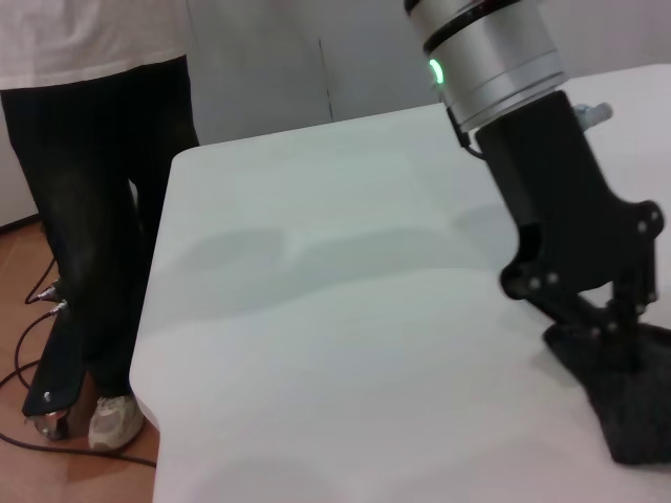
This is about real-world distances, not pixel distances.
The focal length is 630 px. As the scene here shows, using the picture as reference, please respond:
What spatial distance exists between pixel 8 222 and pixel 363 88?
135.5cm

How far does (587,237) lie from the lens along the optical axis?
29.0cm

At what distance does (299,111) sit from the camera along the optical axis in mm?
2027

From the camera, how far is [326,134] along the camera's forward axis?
0.689 m

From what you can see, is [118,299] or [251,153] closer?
[251,153]

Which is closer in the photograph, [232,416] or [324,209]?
[232,416]

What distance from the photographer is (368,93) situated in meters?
2.054

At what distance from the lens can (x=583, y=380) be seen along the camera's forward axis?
325 millimetres

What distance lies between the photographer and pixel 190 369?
0.387 m

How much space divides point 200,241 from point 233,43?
4.907ft

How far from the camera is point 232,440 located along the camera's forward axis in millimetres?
335

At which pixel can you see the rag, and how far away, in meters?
(619, 403), 0.297 meters

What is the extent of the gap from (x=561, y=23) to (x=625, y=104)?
0.714 m

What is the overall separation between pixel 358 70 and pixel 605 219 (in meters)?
1.808

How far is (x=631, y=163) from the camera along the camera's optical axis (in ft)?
1.799

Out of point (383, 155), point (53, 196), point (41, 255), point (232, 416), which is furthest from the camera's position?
point (41, 255)

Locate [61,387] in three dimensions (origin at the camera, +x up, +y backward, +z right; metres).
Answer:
(-0.299, -1.434, -0.630)

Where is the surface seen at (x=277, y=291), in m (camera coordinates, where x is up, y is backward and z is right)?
(-0.027, -0.446, -0.046)
